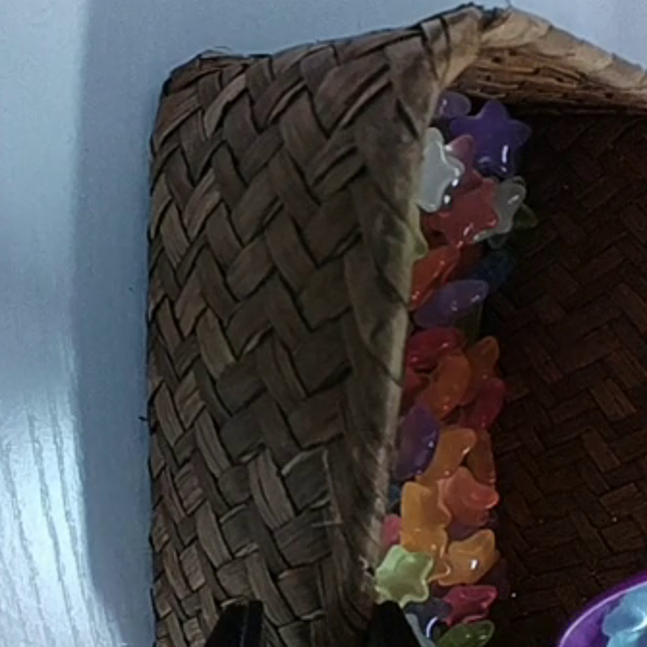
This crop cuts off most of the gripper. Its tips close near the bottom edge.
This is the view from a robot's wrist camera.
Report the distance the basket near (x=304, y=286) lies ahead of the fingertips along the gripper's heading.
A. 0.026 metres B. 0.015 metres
A. 0.026 metres
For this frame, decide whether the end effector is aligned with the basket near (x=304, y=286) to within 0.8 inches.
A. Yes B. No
B. No
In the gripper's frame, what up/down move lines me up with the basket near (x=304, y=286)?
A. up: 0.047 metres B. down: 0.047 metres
A. up: 0.047 metres
